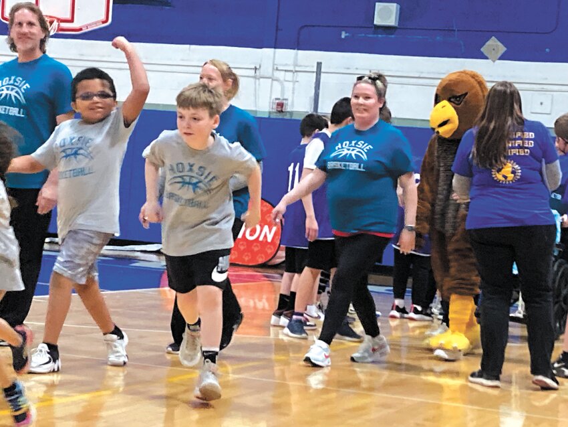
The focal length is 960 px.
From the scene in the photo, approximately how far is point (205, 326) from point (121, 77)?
9667 mm

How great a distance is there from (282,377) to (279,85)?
832 cm

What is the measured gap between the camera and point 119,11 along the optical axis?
43.7 feet

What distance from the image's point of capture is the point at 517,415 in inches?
164

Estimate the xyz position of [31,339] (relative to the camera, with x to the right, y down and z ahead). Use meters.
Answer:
(-1.17, 0.58, 4.43)

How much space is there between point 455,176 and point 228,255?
149cm

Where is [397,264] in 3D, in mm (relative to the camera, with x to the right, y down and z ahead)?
(952, 427, 8016)

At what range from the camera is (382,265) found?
1084 cm

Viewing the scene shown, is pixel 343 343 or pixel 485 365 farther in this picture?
pixel 343 343

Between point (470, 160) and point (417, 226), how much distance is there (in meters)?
1.05

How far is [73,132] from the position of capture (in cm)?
451

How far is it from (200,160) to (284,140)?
7288mm

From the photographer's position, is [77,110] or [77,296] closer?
[77,110]

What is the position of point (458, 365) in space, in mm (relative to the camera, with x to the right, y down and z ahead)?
(998, 871, 5500)

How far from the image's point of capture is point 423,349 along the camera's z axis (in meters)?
6.10

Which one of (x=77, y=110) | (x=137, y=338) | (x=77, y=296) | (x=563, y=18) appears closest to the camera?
(x=77, y=110)

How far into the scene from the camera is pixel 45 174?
4.93 metres

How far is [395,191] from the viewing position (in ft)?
17.1

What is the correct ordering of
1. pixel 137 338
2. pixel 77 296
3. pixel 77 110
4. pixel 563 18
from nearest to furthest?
pixel 77 110 < pixel 137 338 < pixel 77 296 < pixel 563 18

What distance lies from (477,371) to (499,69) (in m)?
7.50

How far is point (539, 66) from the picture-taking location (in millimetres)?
11672

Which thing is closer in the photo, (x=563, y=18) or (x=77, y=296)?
(x=77, y=296)

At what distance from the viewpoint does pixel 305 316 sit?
6.65m
